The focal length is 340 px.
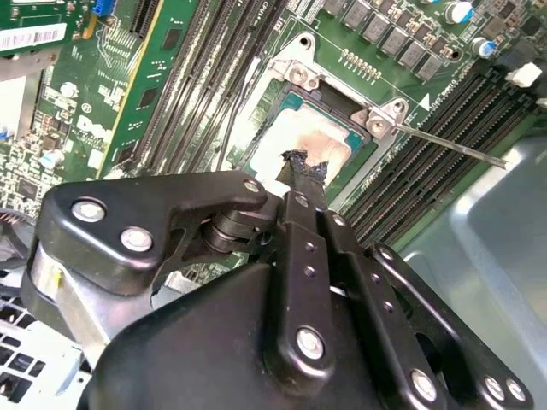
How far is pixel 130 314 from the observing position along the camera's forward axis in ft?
0.217

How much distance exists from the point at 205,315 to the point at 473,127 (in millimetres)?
164

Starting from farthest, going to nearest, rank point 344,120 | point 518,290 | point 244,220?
point 344,120
point 518,290
point 244,220

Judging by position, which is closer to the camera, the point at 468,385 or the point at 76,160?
the point at 468,385

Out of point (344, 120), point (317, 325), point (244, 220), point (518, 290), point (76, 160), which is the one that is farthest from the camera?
point (76, 160)

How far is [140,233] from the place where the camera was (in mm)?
71

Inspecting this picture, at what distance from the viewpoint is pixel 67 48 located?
0.542ft

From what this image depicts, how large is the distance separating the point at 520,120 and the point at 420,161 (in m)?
0.050

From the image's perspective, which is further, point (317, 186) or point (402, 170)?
point (402, 170)

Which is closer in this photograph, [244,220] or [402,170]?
[244,220]

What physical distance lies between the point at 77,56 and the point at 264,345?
17.2 centimetres

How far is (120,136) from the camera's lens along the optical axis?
0.160 metres

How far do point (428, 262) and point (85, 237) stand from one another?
0.587 feet

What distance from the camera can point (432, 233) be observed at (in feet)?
0.650

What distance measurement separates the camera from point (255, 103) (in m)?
0.171

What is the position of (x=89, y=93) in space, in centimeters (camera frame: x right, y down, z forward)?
(-9.6, -5.8, 17.7)

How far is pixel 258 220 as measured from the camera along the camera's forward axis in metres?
0.110

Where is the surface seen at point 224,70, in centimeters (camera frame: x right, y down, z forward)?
(-2.3, -6.4, 16.3)

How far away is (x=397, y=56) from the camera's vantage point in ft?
0.506

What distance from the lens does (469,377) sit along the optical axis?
8.3cm

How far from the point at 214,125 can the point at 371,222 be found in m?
0.107

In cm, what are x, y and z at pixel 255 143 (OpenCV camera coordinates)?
(-0.9, -3.2, 18.2)

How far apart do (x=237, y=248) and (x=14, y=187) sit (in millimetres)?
183
